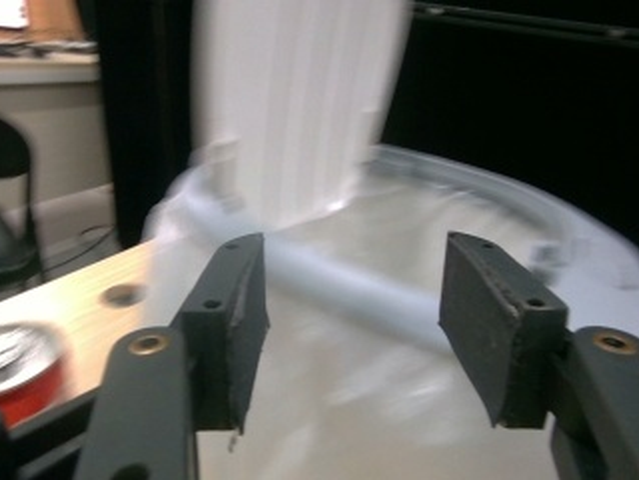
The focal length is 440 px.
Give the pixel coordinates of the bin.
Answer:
(530, 261)

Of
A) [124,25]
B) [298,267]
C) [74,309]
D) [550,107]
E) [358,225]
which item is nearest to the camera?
[298,267]

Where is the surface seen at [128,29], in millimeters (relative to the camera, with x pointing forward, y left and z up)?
(1287, 573, 634)

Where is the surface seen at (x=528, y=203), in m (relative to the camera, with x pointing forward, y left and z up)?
(0.264, -0.127, 0.022)

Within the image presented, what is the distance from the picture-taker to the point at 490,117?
96.5cm

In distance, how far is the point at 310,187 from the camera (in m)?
0.255

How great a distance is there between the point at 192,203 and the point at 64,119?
1.643 meters

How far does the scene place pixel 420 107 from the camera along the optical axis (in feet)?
3.462

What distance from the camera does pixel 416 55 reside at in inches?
40.53

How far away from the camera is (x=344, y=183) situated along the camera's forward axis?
289mm

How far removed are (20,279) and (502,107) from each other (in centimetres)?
114.9

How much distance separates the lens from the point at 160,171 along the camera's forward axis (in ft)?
5.202

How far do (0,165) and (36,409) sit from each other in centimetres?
85.6

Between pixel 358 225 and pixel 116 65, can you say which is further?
pixel 116 65

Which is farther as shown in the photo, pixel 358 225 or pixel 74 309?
pixel 74 309

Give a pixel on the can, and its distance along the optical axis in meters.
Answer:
(0,377), 0.213 meters

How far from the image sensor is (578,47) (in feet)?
2.756

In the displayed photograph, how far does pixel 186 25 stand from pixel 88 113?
0.524 meters

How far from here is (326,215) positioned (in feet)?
0.945
